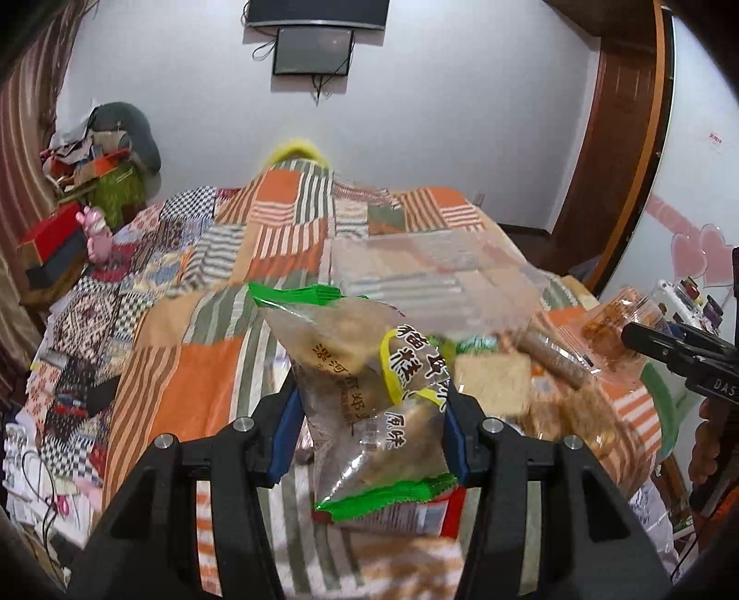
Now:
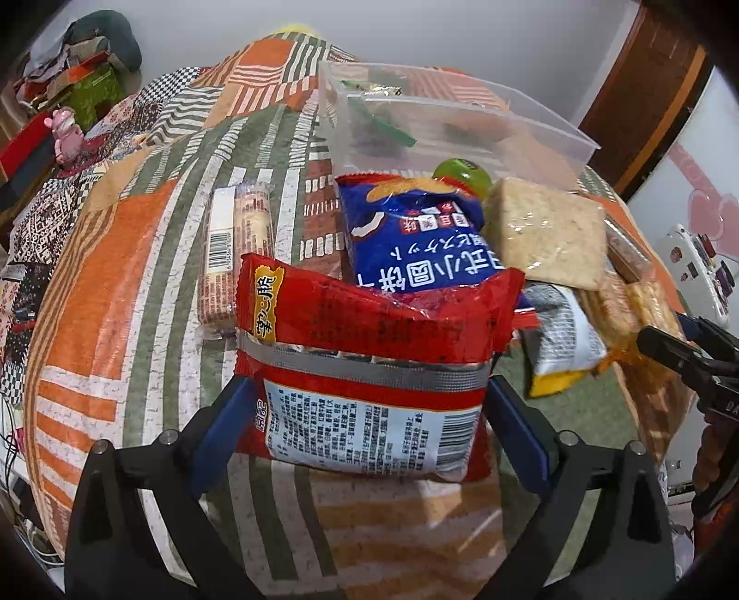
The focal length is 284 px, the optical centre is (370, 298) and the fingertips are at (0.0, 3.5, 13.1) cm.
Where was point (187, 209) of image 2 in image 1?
[251, 370]
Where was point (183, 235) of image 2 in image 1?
[251, 391]
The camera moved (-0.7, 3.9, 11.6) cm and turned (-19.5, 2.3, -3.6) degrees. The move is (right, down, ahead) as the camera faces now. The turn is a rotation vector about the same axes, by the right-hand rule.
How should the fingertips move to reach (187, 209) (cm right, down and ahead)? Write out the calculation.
Match in image 1: (251, 370)
Lens distortion: too large to triangulate
Depth by eye ≈ 17.0 cm
Right of the camera ≈ -13.5 cm
Down from the camera ≈ -6.6 cm
Offset = (right, down, depth) - fingertips = (-13.5, -6.6, 17.0) - (0.0, 3.5, 13.1) = (-13.5, -10.1, 3.9) cm
Between the fingers? no
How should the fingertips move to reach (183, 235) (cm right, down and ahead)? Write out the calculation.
Match in image 1: (251, 391)
Lens distortion: too large to triangulate
Depth by eye ≈ 16.3 cm
Right of the camera ≈ -13.1 cm
Down from the camera ≈ -4.4 cm
Offset = (right, down, depth) - fingertips = (-13.1, -4.4, 16.3) - (0.0, 3.5, 13.1) = (-13.1, -7.9, 3.2) cm
Between the fingers? no
